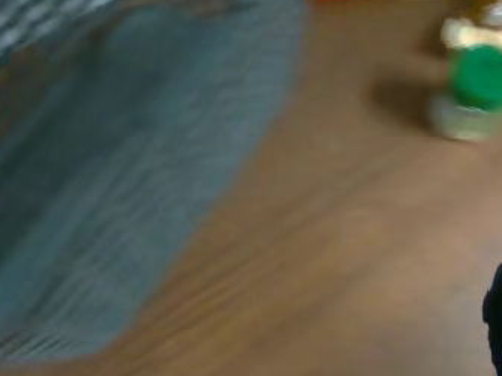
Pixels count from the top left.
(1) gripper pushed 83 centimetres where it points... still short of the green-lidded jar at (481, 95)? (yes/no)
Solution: No
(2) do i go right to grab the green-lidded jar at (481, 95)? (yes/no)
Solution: Yes
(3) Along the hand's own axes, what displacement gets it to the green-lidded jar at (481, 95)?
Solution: Right: 21.1 centimetres, down: 10.3 centimetres, forward: 33.9 centimetres
